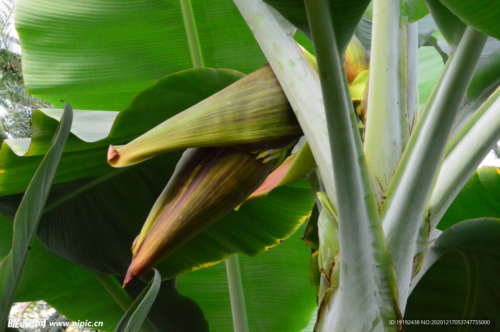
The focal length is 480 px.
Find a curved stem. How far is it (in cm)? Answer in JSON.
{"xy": [426, 163], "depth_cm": 69.9}
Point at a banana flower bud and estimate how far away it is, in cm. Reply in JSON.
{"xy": [221, 123], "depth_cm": 78.1}
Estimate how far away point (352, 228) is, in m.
0.653
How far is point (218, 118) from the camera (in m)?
0.783
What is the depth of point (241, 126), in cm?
78.4
